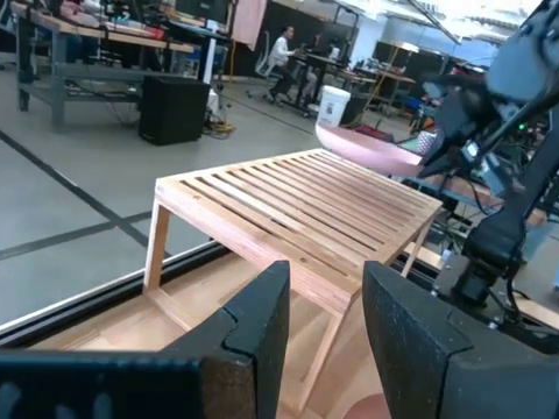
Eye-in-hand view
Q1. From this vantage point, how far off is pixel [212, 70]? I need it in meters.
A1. 4.859 meters

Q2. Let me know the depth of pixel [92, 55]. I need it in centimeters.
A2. 333.1 centimeters

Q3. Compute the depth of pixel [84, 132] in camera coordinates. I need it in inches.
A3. 130.1 inches

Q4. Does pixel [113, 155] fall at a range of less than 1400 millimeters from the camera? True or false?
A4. false

